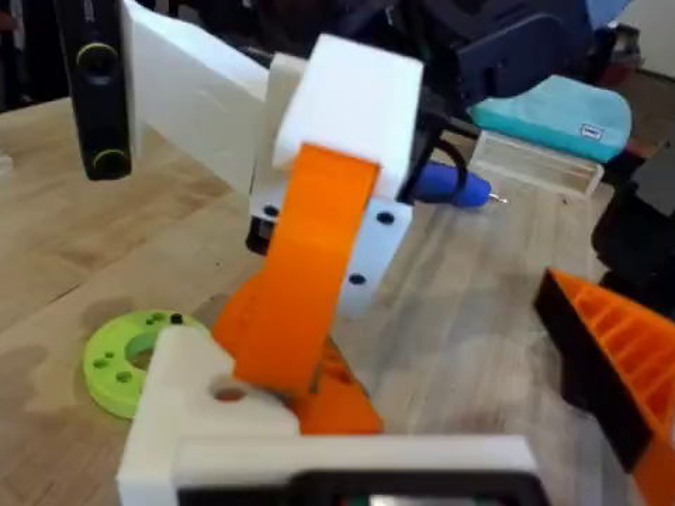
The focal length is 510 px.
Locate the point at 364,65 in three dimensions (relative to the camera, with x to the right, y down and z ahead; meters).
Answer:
(0.007, -0.050, 0.138)

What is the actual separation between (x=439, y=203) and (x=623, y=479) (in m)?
0.393

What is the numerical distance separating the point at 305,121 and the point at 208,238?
401 millimetres

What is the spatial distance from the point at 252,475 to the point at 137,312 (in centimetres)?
31.4

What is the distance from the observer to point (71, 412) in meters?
0.308

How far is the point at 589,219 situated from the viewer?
75.8 centimetres

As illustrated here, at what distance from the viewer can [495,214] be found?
27.69 inches

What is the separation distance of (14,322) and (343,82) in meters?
0.340

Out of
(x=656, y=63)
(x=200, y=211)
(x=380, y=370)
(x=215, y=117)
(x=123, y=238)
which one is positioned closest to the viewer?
(x=215, y=117)

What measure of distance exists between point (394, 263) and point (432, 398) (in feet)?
0.582

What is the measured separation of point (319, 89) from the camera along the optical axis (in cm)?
12.8

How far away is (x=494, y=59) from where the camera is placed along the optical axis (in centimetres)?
25.6

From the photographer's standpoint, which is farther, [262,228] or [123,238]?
[123,238]

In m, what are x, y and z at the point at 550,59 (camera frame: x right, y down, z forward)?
(0.107, -0.097, 0.267)

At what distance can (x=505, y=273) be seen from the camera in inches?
22.71

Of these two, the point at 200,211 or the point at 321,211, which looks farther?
the point at 200,211

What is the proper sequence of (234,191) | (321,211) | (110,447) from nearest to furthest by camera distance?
1. (321,211)
2. (110,447)
3. (234,191)

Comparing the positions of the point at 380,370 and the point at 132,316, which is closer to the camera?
the point at 132,316

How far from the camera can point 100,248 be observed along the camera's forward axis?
1.472ft

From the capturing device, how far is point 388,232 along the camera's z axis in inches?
8.23

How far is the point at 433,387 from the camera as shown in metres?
0.405

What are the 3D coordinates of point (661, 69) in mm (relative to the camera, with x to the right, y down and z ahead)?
(1183, -672, 1975)

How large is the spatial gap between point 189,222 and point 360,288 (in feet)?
1.077
